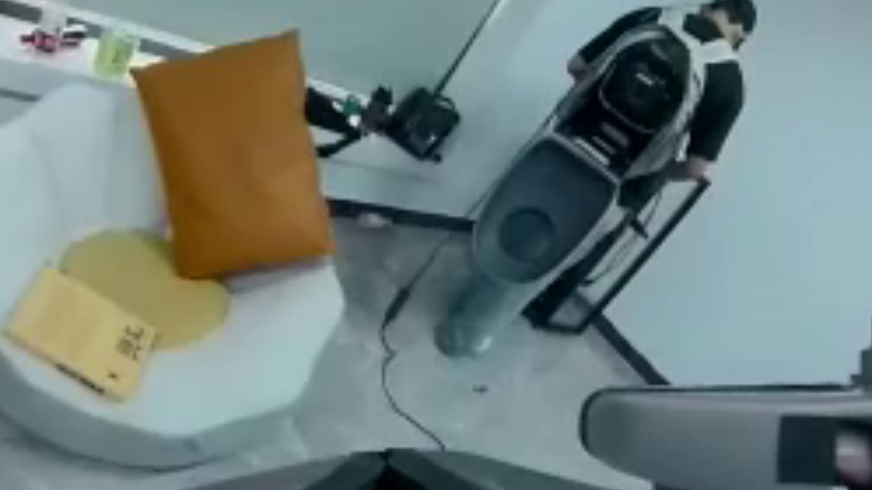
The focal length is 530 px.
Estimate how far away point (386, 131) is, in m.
2.35
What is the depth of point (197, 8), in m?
1.63
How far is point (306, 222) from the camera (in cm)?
120.7
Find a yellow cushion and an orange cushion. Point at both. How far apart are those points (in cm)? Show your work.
Yellow cushion: pixel (134, 267), depth ≈ 111.9 cm
Orange cushion: pixel (236, 155), depth ≈ 114.0 cm
Gap across the image ≈ 34.0 cm
Depth gap = 114.0 - 111.9 = 2.1 cm
Total distance = sqrt(gap across the image^2 + depth gap^2) = sqrt(34.0^2 + 2.1^2) = 34.1 cm
